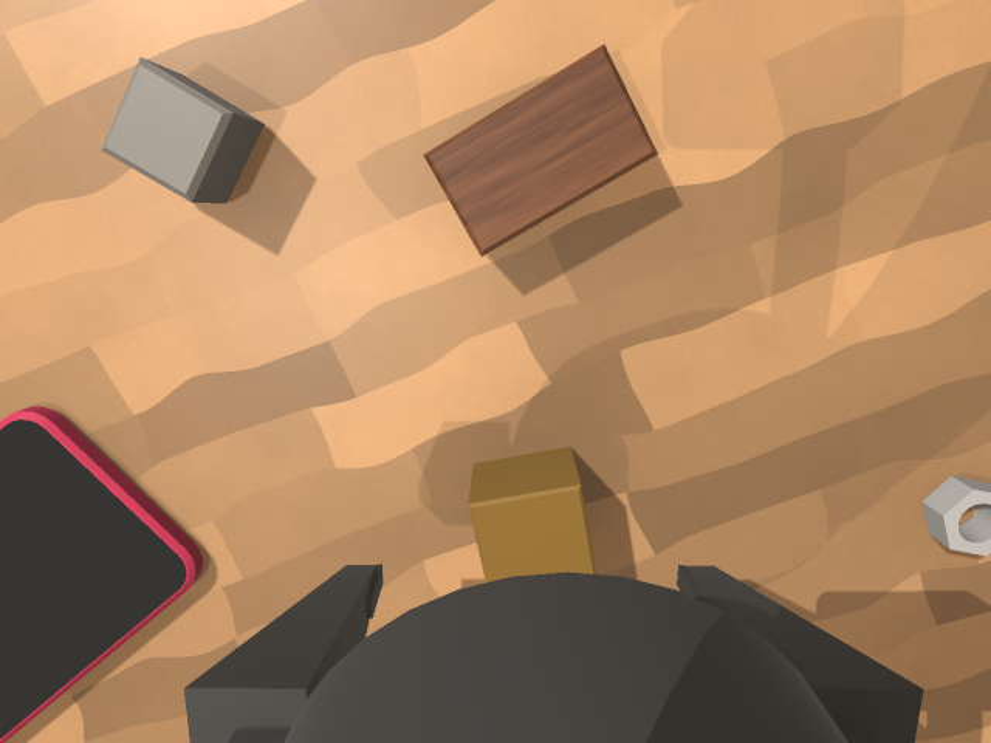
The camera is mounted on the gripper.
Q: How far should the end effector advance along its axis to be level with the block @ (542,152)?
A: 1.9cm more.
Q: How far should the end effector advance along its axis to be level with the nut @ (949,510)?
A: 2.9cm more.
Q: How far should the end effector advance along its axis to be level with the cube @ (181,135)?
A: 1.7cm more.
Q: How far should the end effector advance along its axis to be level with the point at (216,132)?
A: 1.7cm more.
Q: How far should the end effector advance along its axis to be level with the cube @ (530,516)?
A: 1.1cm more.
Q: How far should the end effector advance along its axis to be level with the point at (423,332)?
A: 4.1cm more.
